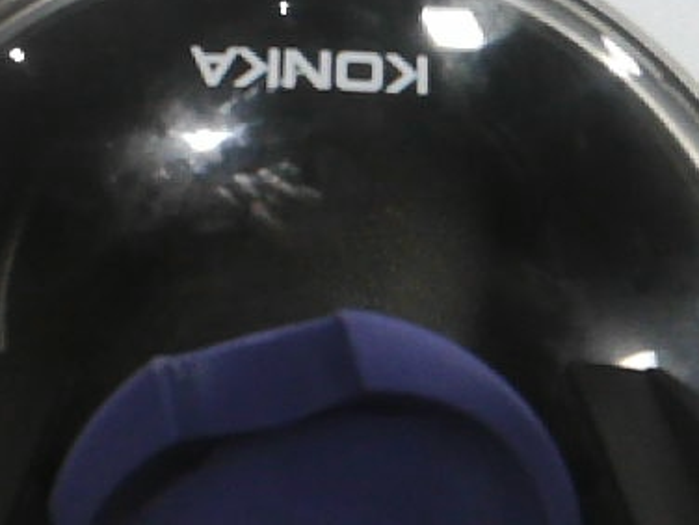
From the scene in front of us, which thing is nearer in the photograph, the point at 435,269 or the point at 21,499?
the point at 21,499

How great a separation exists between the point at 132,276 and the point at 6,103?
32 mm

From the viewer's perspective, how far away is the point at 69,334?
137 mm

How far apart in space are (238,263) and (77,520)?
5.4cm

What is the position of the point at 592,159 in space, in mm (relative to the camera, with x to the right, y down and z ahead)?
(37, -16, 142)

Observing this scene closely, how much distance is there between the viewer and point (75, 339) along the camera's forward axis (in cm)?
13.6

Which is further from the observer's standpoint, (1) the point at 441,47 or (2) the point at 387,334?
(1) the point at 441,47

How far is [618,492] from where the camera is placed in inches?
3.66

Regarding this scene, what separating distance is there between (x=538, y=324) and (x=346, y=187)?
36 mm

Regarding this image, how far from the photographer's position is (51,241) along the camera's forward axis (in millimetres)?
137

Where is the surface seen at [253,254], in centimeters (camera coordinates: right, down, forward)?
(-1.5, -0.1, 13.8)

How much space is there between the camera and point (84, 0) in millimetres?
134

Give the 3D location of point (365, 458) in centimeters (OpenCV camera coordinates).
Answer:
(0.2, 2.0, 9.3)

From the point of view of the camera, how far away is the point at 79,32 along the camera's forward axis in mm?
134

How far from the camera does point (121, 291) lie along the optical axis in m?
0.137

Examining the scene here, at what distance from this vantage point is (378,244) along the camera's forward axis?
140 mm

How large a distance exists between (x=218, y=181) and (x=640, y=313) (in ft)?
0.221

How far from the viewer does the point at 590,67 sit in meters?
0.140

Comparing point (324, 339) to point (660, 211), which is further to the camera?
point (660, 211)

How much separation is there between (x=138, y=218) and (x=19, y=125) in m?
0.023

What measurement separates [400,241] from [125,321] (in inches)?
1.71
